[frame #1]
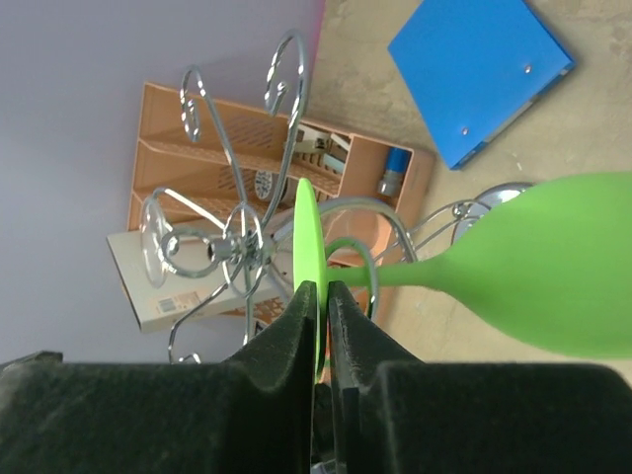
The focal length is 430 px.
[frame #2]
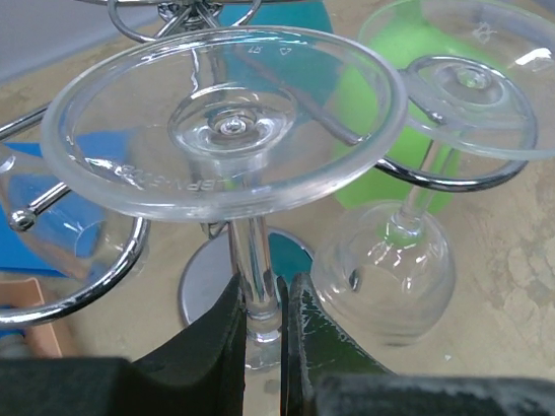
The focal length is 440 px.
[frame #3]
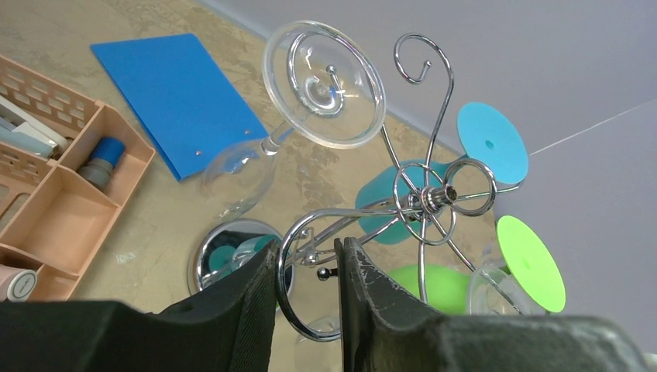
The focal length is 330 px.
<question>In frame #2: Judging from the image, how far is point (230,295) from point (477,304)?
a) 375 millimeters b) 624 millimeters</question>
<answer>a)</answer>
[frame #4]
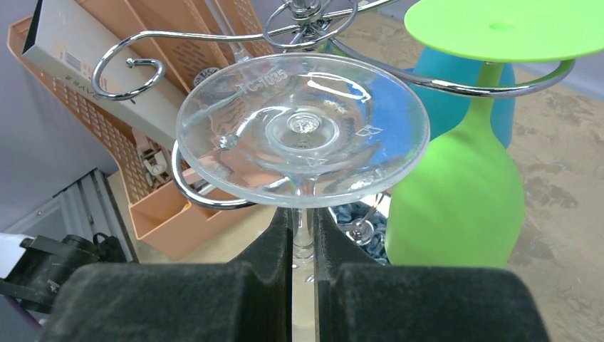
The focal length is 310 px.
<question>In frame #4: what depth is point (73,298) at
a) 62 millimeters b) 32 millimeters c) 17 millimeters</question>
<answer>b)</answer>
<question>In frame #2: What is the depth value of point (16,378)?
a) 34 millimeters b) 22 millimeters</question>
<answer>a)</answer>
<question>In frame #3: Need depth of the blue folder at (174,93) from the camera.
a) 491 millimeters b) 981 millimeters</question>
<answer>a)</answer>
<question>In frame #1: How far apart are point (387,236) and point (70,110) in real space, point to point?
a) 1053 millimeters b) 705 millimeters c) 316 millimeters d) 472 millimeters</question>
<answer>d)</answer>
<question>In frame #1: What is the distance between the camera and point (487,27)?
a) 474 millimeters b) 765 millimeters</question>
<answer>a)</answer>
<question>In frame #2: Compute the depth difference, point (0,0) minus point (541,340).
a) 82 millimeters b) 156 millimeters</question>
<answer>b)</answer>
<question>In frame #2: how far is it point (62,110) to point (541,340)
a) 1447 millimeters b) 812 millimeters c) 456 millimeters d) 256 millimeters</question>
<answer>c)</answer>
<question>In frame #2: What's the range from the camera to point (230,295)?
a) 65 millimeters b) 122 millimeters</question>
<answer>b)</answer>
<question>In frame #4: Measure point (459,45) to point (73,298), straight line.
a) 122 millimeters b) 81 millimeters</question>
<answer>a)</answer>
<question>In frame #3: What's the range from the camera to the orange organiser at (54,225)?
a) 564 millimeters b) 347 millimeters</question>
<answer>b)</answer>
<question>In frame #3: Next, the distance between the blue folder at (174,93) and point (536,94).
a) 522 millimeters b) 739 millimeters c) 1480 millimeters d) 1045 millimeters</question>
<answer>b)</answer>
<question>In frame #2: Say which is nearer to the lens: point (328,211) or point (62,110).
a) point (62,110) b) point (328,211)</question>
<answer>a)</answer>
